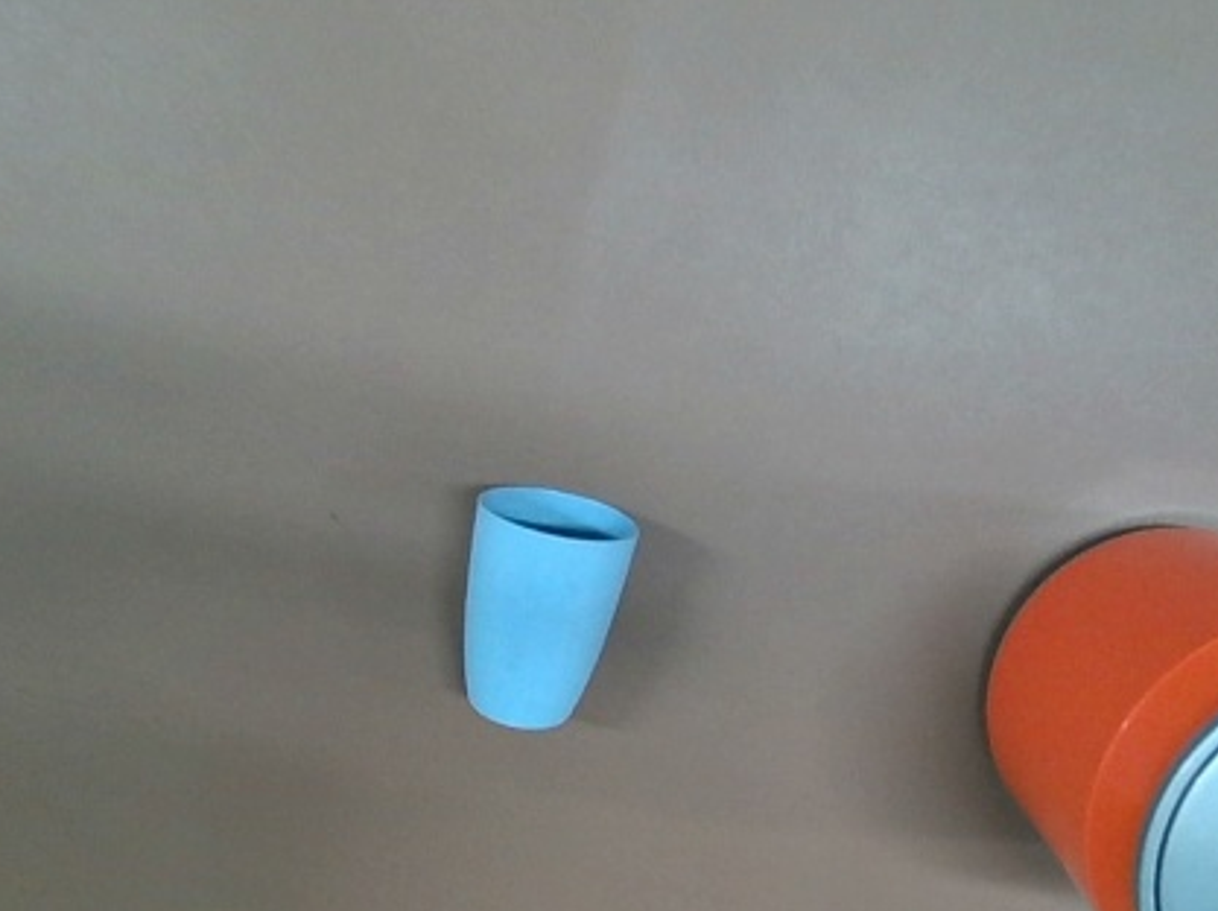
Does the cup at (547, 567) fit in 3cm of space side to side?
no
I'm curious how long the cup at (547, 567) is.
12.3cm
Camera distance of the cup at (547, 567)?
52.2cm
